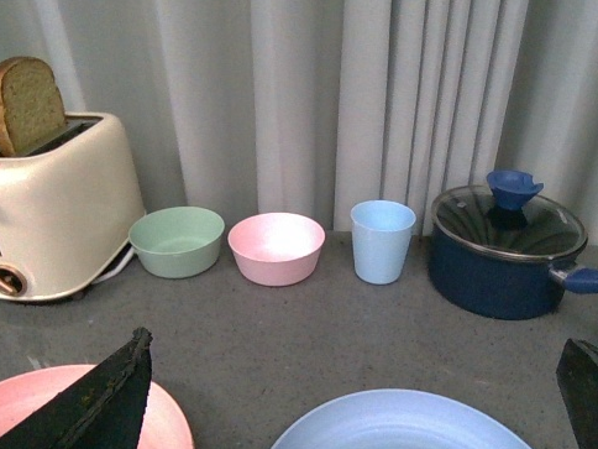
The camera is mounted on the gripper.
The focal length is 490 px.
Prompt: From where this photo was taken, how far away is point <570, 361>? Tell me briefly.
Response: The depth of point <570, 361> is 95 mm.

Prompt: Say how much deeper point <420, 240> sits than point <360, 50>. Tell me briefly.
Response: The depth gap between point <360, 50> and the farther point <420, 240> is 99 mm.

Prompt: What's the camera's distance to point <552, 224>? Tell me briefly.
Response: Relative to the camera, point <552, 224> sits at a depth of 539 mm.

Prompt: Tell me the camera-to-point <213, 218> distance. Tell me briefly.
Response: Point <213, 218> appears at a camera distance of 659 mm.

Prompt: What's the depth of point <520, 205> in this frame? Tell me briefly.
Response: The distance between the lens and point <520, 205> is 528 mm.

